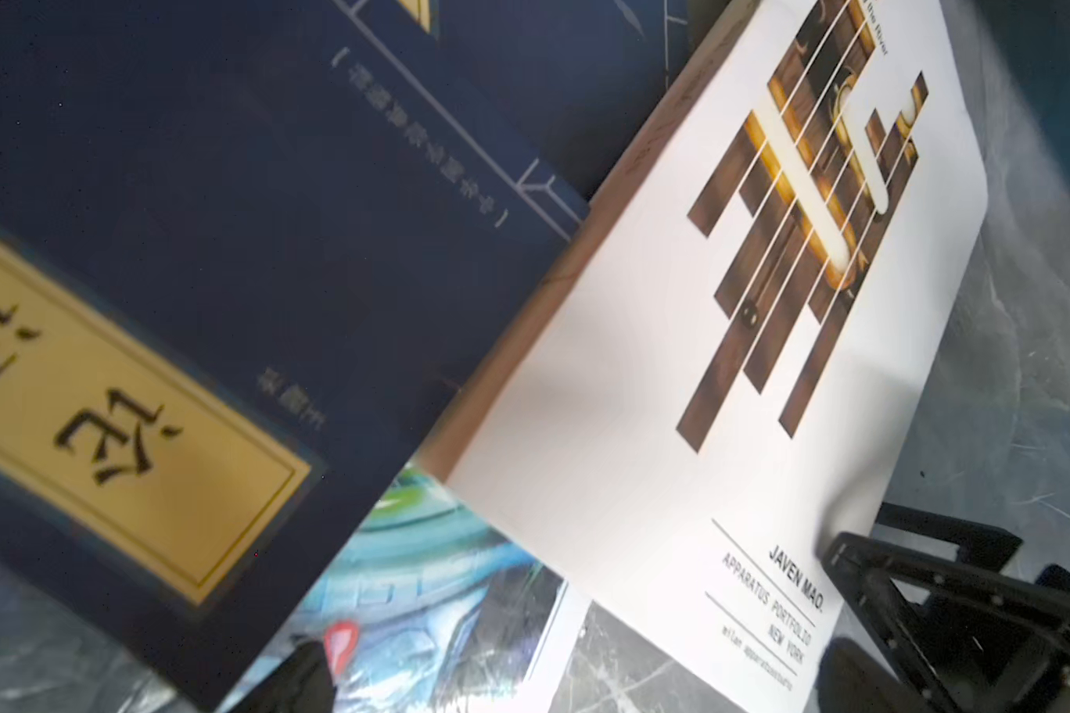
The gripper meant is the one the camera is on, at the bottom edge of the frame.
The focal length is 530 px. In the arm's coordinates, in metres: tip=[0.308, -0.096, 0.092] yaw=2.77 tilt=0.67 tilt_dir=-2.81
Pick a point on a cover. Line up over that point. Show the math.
Cover: pixel (203, 234)
Going straight down, the gripper lands at: (444, 541)
Offset right in the image ≈ -0.054 m
Offset up in the image ≈ 0.076 m
Image right, in the arm's axes = (cos(yaw), sin(yaw)) = (cos(2.77), sin(2.77)) = (-0.932, 0.363)
Image up, in the arm's axes = (-sin(yaw), cos(yaw)) = (-0.363, -0.932)
Move = offset right * image right + offset up * image up = -0.054 * (-0.932, 0.363) + 0.076 * (-0.363, -0.932) = (0.023, -0.090) m
Goal = tip + move = (0.308, -0.096) + (0.023, -0.090) = (0.331, -0.186) m
Distance to move = sqrt(0.023^2 + (-0.090)^2) = 0.093 m
Lined up before moving (within 0.02 m)? 0.093 >= 0.02, so no
